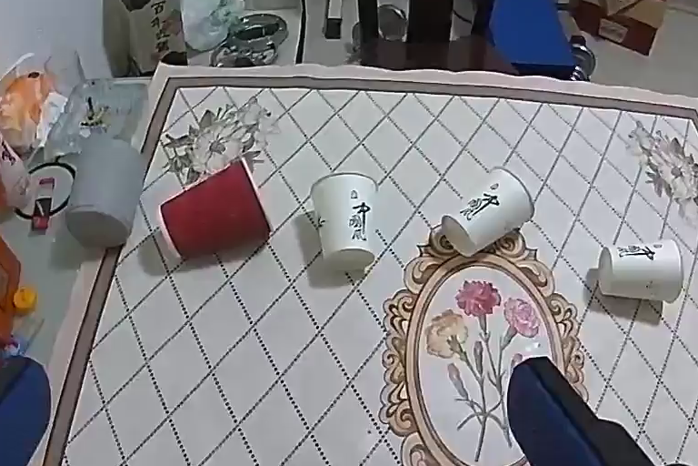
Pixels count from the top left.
To slide the red cup at (214, 210) to the nearest side edge of the photo, which way should it move, left or right?
left

From the camera's view, is it untrue that the white cup at (346, 217) is not to the right of the red cup at (214, 210)?
yes

If you trim the photo inward from its left edge, which gets cut off first, the grey cup at (103, 193) or the white cup at (346, 217)?
the grey cup

